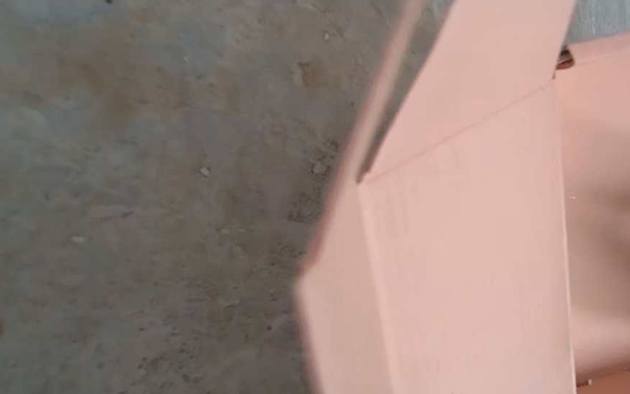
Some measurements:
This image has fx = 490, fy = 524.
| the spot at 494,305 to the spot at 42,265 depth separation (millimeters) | 36 |
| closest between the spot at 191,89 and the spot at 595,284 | spot at 191,89 |
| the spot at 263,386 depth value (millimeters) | 119 |
